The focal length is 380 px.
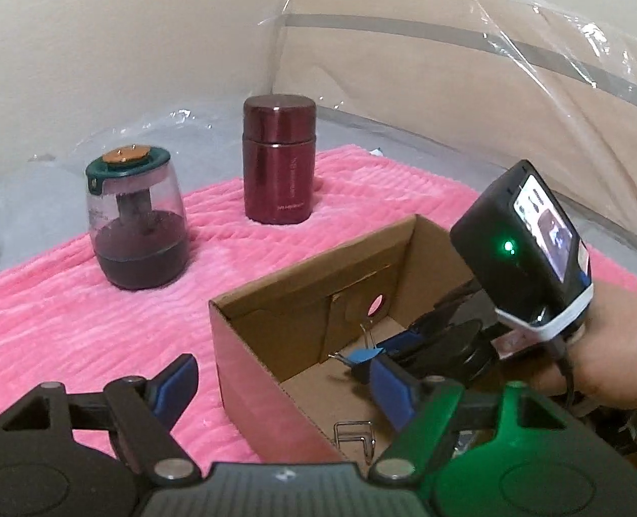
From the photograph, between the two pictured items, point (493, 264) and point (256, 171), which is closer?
point (493, 264)

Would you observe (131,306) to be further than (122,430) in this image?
Yes

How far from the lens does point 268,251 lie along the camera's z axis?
0.48 m

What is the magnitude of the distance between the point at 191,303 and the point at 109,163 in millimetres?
182

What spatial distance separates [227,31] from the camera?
3.603 feet

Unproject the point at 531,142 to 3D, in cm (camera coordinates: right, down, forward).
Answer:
(53.0, -28.6, 79.3)

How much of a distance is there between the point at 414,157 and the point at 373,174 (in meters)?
0.21

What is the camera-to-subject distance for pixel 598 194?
70.7 centimetres

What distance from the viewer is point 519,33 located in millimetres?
716

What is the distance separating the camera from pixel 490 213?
5.78 inches

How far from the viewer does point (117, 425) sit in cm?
7.1

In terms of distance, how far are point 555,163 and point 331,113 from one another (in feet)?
2.30

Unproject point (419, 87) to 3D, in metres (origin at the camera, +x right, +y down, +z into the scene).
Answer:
(0.291, -0.480, 0.959)

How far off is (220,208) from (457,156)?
2.098 feet

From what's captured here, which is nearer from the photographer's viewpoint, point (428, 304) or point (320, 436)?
point (320, 436)

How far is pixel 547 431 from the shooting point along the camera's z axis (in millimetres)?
65

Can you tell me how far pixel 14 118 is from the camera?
73.2 centimetres

